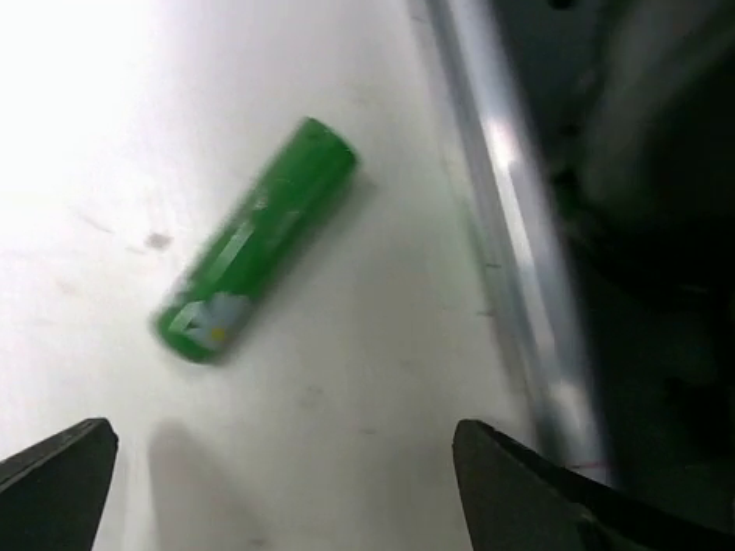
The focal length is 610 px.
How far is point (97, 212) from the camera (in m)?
0.177
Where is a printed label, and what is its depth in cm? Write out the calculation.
Pixel: (220, 315)
Edge pixels: (194, 340), (226, 293)
Apparent span = √((226 - 194)² + (340 - 293)²) = 57 px
Physical span ≈ 1.4 cm
Depth = focal length × physical span / apparent span = 610 × 1.4 / 57 = 15.0 cm
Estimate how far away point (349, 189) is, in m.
0.165
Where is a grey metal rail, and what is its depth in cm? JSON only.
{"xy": [514, 251], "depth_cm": 15.3}
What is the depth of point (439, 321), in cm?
15.9
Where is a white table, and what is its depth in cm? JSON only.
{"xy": [0, 126], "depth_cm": 18.4}
